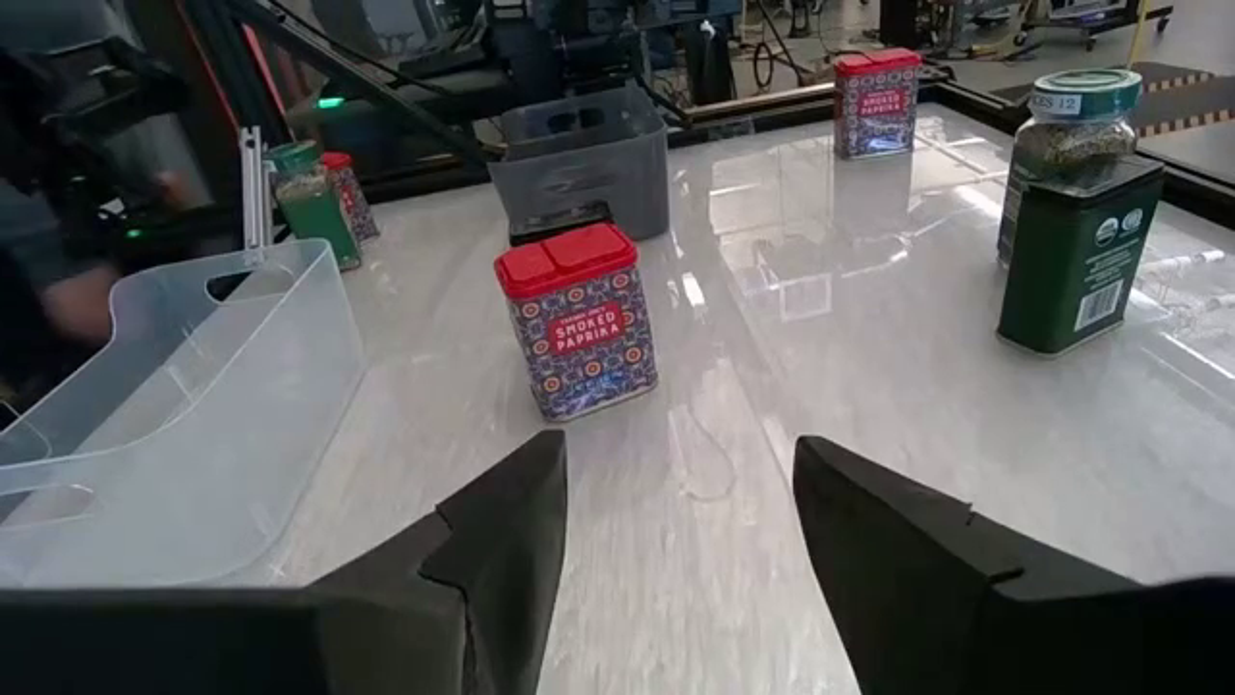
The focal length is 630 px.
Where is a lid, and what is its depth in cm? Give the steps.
Position in the image: (543, 267)
Edges: (498, 280), (629, 241)
Size in pixels = sqrt((629 - 498)**2 + (280 - 241)**2) = 137 px
Physical size ~ 6.7 cm
Depth = focal length * physical size / size in pixels = 630 * 6.7 / 137 = 30.8 cm
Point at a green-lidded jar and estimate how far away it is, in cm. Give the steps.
Position in the image: (305, 195)
Edges: (286, 219), (336, 199)
Size in pixels = sqrt((336 - 286)**2 + (219 - 199)**2) = 54 px
Physical size ~ 4.5 cm
Depth = focal length * physical size / size in pixels = 630 * 4.5 / 54 = 52.5 cm
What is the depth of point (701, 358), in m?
0.347
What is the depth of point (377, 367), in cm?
39.8
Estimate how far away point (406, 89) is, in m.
1.188
